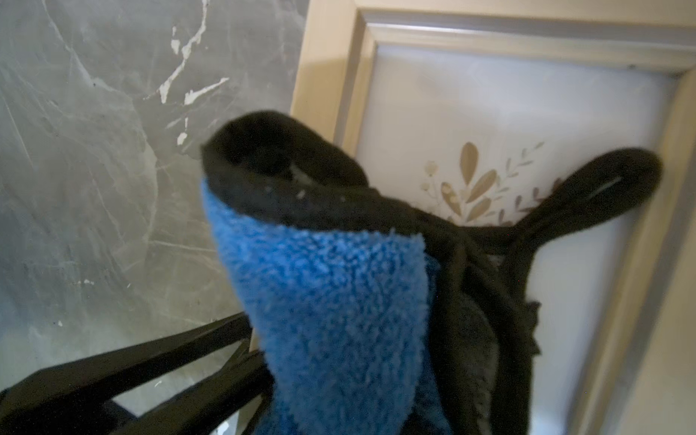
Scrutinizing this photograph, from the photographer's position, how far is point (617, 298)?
8.3 centimetres

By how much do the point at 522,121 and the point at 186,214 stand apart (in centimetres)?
16.3

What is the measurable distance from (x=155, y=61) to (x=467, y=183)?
0.175m

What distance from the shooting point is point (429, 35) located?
9.5cm

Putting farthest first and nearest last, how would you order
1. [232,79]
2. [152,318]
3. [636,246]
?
[152,318]
[232,79]
[636,246]

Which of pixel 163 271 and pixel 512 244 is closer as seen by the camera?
pixel 512 244

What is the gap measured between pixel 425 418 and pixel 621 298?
0.258ft

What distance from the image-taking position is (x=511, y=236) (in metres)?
0.087

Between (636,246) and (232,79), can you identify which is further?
(232,79)

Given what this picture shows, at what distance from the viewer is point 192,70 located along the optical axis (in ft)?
0.446

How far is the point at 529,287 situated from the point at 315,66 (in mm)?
110

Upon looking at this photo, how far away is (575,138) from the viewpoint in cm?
8.3

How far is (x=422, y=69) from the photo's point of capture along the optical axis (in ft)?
0.318

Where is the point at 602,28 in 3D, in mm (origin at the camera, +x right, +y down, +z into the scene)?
(81, -56, 78)

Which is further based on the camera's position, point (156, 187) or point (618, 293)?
point (156, 187)

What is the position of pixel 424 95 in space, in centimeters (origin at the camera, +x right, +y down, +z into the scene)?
(3.0, -4.4, 9.8)

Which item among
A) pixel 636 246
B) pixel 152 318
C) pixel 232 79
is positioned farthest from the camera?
pixel 152 318

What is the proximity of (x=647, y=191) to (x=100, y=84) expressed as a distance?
0.860 ft

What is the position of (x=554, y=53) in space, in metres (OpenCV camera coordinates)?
(0.070, -0.051, 0.083)

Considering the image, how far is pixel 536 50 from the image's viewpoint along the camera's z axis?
0.084 meters

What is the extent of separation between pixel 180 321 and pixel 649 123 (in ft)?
0.722

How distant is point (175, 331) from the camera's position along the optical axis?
0.148 m

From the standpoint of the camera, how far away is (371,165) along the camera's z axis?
0.348 ft
